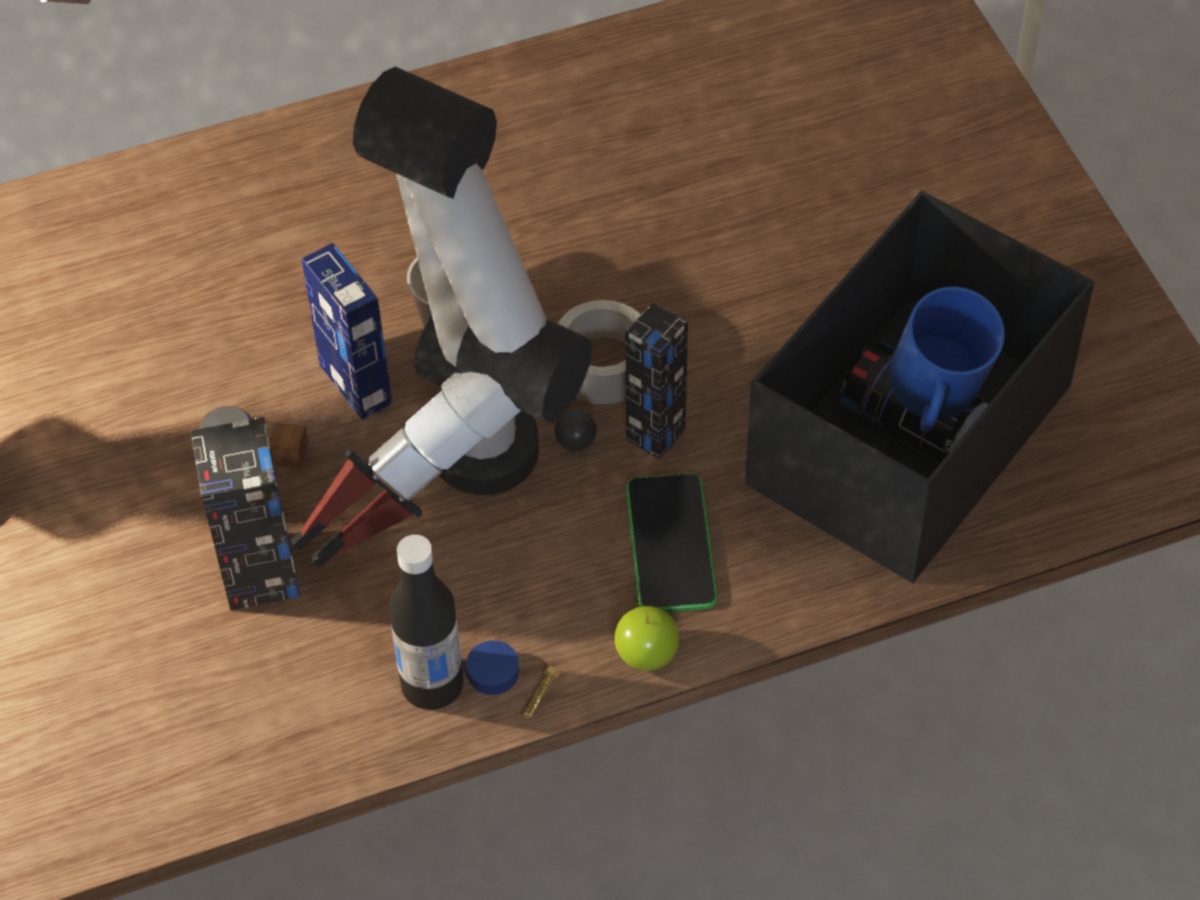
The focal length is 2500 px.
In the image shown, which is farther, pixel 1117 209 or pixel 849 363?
pixel 1117 209

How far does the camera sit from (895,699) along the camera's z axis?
3213 mm

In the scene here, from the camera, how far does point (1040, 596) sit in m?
3.301

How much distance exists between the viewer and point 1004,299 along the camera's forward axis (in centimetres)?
254.6

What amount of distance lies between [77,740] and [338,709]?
0.246 m

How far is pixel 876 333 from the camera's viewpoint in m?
2.616

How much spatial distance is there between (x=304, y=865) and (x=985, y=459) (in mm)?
1106

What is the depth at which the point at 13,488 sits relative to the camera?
2526mm

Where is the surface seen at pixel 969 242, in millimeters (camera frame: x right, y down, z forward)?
(372, -209, 2519)

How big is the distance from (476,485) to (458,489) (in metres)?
0.025

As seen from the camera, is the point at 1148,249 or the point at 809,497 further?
the point at 1148,249

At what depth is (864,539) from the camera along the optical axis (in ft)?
8.021

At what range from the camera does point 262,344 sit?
8.626ft

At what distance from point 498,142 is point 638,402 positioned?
454mm

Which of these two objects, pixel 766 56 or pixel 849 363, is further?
pixel 766 56

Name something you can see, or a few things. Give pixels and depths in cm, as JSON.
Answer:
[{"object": "ball", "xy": [575, 430], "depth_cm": 251.0}, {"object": "box", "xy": [656, 380], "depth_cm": 243.2}]

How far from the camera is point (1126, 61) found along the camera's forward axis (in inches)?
152.22

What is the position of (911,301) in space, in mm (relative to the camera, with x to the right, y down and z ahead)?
(329, -157, 2647)
